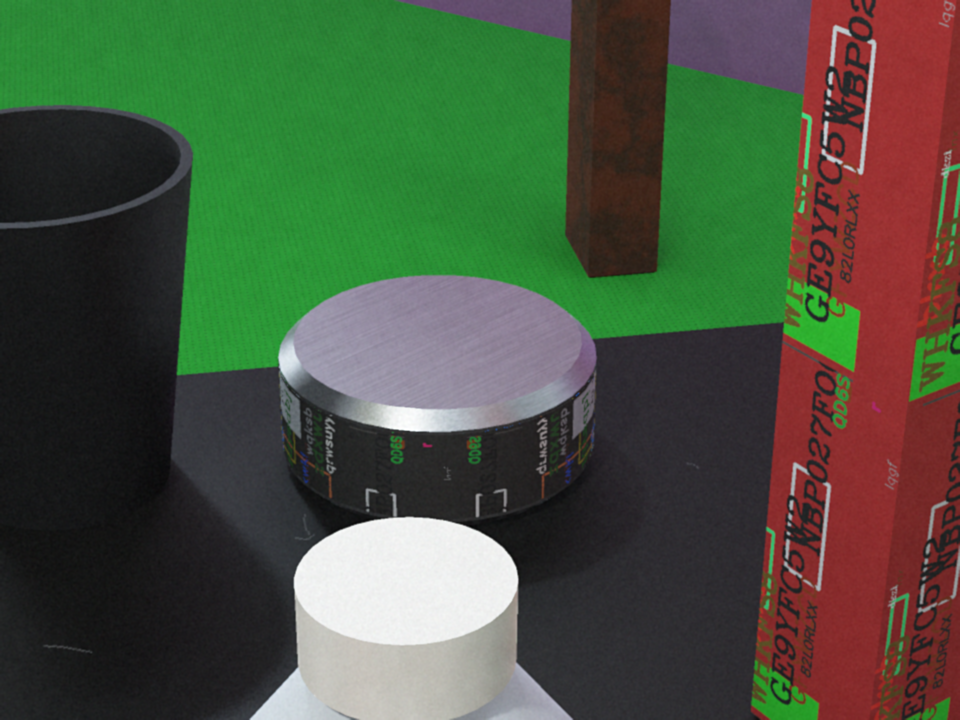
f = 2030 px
How far is it from the spot at pixel x=913, y=252 over to the can at x=437, y=399?
16.8 centimeters
Which is at a greater distance from the camera, the can at x=437, y=399 or the spot at pixel x=913, y=252?
The can at x=437, y=399
How far back from the lens is the spot at pixel x=907, y=224?
37.4 centimeters
